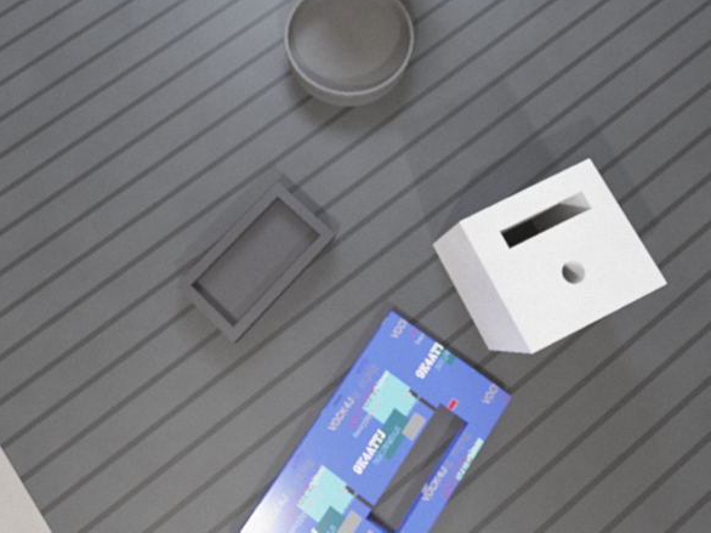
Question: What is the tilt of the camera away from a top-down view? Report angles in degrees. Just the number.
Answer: 9

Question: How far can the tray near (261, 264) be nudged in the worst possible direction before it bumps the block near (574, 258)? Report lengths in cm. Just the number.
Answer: 7.2

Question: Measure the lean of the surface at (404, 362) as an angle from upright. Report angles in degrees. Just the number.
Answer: 90

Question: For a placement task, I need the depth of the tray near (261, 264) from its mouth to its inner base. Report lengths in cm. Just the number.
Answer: 0.8

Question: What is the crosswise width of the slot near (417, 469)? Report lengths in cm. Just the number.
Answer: 2.3

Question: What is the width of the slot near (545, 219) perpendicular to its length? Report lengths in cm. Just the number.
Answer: 1.2

